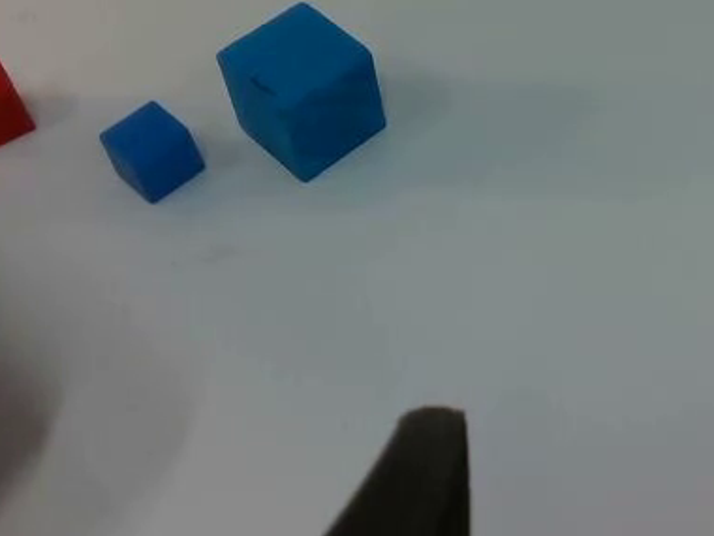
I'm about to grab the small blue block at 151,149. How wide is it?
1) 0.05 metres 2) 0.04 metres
2
